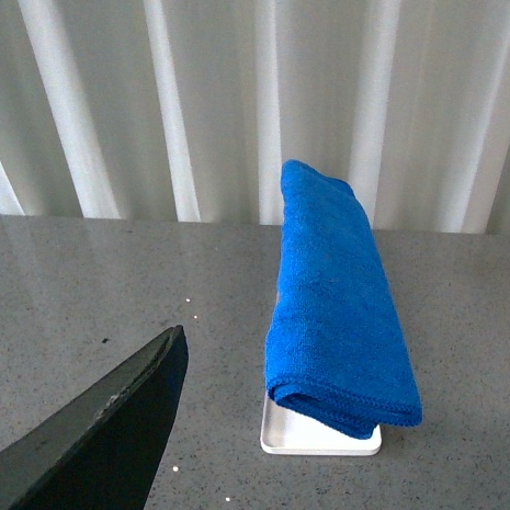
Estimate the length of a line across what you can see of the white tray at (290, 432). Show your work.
True size ≈ 10.4 cm
Edge pixels: (262, 422), (375, 453)
Size in pixels = √((375 - 262)² + (453 - 422)²) = 117 px
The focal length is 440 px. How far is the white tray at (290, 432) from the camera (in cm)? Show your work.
Distance from the camera = focal length · true size / size in pixels = 440 · 10.4 / 117 = 39.1 cm
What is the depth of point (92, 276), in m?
0.587
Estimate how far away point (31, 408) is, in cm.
40.4
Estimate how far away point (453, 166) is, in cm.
70.1
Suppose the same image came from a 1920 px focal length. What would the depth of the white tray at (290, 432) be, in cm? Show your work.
Distance from the camera = focal length · true size / size in pixels = 1920 · 10.4 / 117 = 170.7 cm
